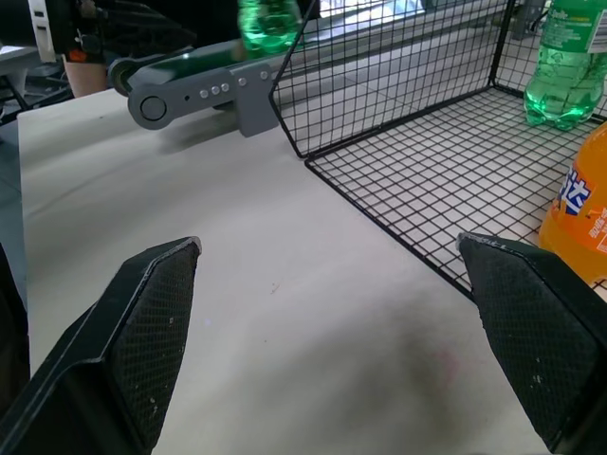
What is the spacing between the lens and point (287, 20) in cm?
38.5

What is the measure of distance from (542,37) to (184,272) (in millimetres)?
375

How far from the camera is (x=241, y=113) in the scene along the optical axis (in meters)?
0.372

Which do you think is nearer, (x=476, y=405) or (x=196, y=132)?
(x=476, y=405)

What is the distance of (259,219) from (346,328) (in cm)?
11.5

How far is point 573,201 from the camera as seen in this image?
19.8 cm

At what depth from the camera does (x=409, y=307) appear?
0.696 feet

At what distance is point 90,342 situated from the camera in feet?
0.191

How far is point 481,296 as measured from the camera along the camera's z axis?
0.092 meters

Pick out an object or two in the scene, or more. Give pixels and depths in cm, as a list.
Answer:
- orange bottle (581, 214): 19.5 cm

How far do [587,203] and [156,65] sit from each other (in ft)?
1.219

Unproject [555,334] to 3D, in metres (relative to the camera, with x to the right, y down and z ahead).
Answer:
(0.046, 0.019, 0.066)

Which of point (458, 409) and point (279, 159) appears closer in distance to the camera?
point (458, 409)

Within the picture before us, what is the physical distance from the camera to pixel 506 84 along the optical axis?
1.400 feet

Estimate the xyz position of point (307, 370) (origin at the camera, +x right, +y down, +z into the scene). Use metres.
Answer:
(0.005, 0.072, 0.187)

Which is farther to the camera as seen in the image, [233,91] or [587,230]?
[233,91]

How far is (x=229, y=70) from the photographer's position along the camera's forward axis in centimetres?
35.1

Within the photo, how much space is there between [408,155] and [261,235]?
0.517 feet
